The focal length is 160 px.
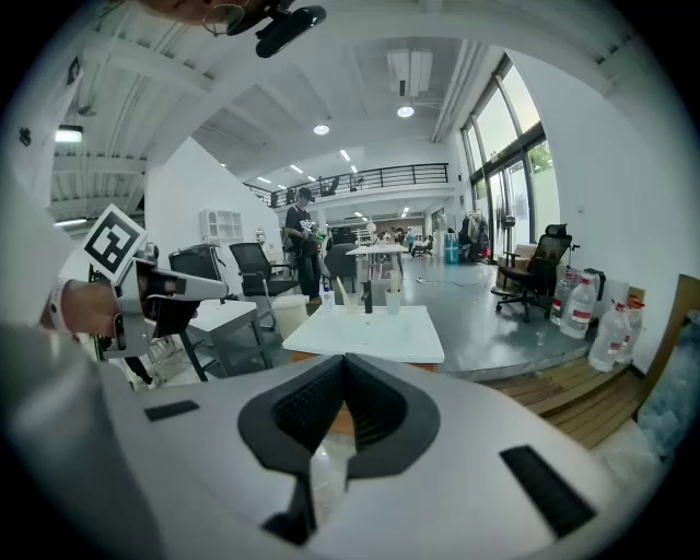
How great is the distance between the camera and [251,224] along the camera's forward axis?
408.2cm

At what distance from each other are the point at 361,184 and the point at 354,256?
5461 mm

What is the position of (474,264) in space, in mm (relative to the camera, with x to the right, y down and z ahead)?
(3466, -317, 3907)

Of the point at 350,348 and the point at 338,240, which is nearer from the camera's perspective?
the point at 350,348

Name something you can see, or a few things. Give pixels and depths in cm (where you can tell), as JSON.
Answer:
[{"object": "clear cup", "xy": [347, 296]}, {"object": "black tap", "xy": [369, 296], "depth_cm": 83.2}, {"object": "white basin counter", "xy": [371, 335], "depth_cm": 65.9}, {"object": "pale cup", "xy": [393, 299], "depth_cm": 78.4}]

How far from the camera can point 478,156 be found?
3.332 m

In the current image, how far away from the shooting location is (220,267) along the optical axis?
2192 mm

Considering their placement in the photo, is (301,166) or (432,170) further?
(301,166)

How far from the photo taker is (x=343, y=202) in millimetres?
6211

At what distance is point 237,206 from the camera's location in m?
3.623

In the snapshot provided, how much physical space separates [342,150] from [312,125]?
170.5cm

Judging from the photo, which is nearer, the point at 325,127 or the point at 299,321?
the point at 299,321

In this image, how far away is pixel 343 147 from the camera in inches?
225.84

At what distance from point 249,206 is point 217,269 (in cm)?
289.1

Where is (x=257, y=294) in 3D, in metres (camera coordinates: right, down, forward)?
(-0.937, 0.198, 1.583)

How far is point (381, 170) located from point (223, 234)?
5.631m

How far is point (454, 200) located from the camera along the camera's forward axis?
16.353 ft

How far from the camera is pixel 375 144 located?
18.135ft
